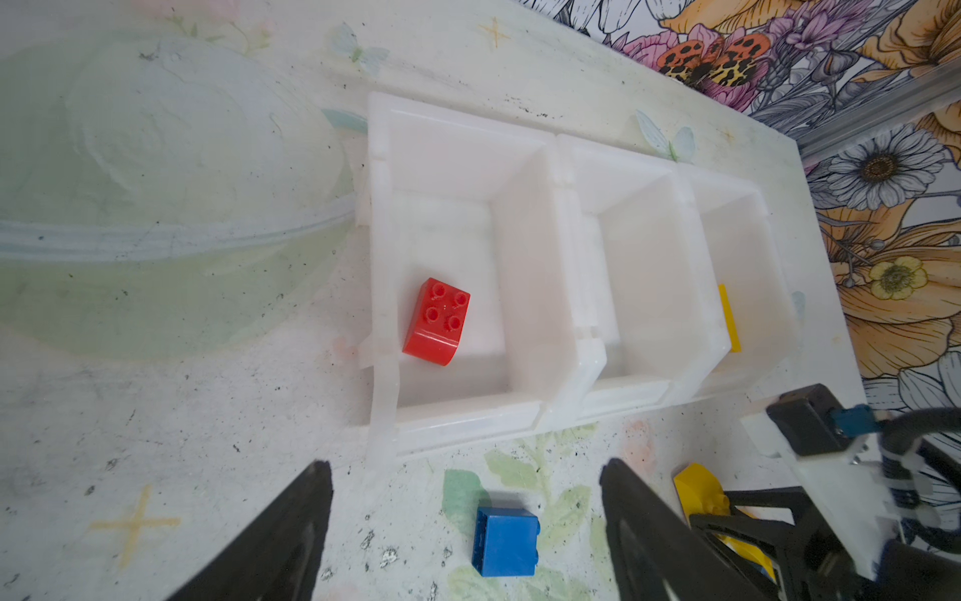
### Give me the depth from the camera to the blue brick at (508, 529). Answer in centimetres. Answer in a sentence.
The camera depth at the blue brick at (508, 529) is 21.2 centimetres.

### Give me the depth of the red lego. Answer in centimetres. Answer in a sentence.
The camera depth at the red lego is 21.7 centimetres.

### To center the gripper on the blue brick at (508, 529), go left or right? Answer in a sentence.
In this image, the blue brick at (508, 529) sits on the gripper's right.

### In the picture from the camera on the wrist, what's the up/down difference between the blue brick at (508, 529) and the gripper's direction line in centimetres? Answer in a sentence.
In the tool frame, the up-or-down offset from the tool line to the blue brick at (508, 529) is 13.3 centimetres down.

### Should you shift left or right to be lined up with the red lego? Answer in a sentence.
Aligning the TCP with the red lego requires a shift to the left.

